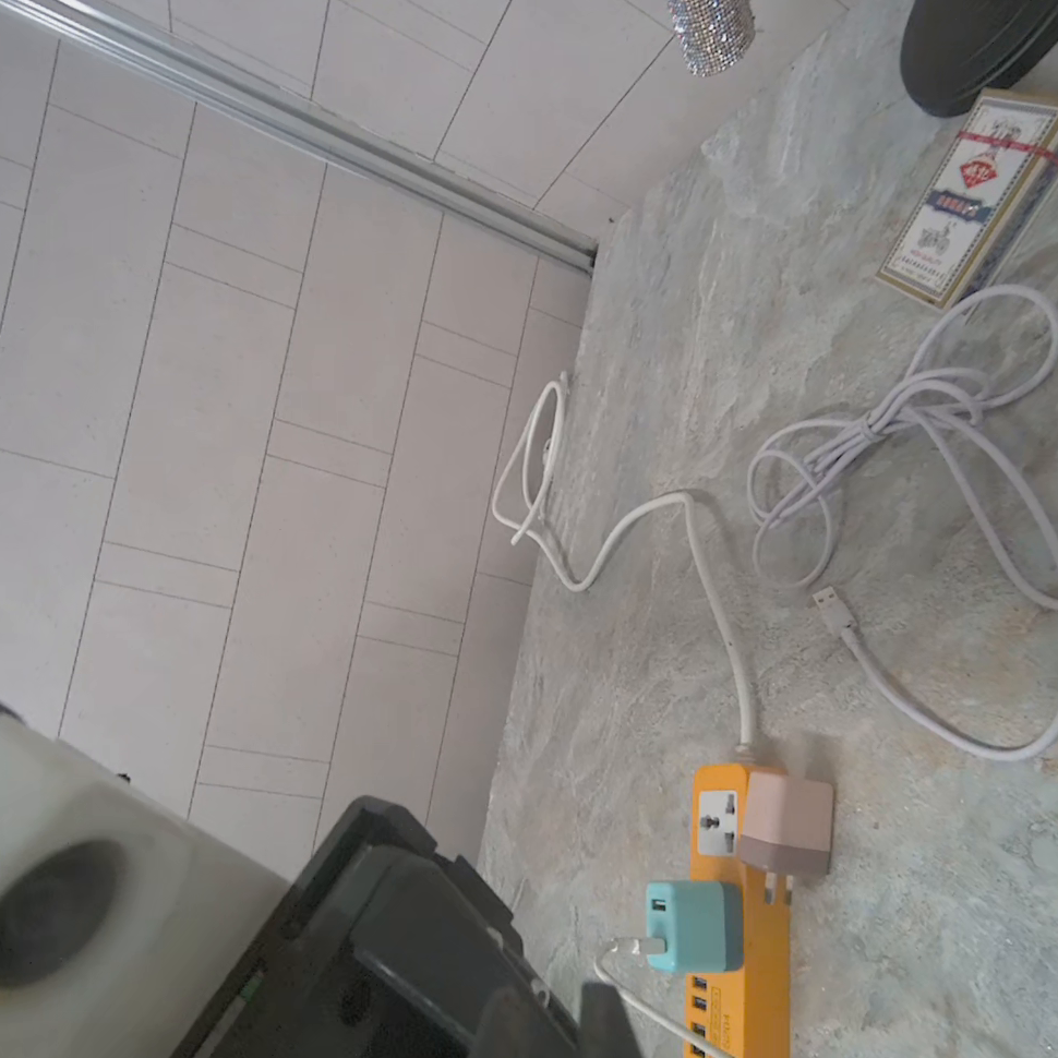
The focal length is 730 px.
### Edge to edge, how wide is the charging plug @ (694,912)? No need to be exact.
5 cm

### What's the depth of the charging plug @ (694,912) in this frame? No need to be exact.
38 cm

